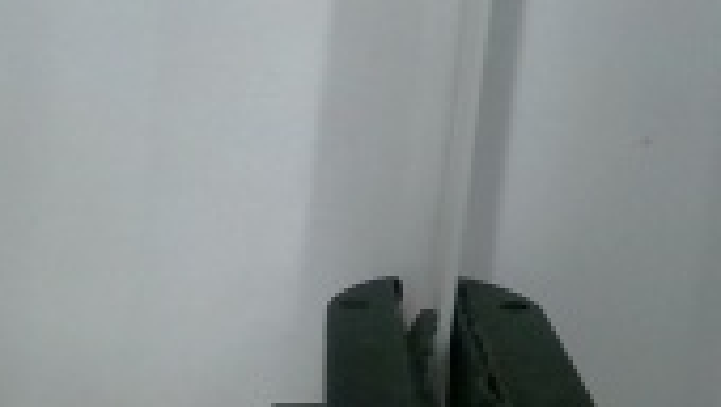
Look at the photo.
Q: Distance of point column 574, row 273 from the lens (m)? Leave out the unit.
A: 0.184
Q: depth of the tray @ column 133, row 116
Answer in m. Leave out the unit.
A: 0.192
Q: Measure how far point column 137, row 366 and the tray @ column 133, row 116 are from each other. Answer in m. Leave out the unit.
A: 0.052
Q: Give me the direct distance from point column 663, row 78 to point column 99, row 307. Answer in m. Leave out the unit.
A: 0.123
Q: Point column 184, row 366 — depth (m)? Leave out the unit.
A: 0.186
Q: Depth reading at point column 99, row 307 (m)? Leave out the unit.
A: 0.188
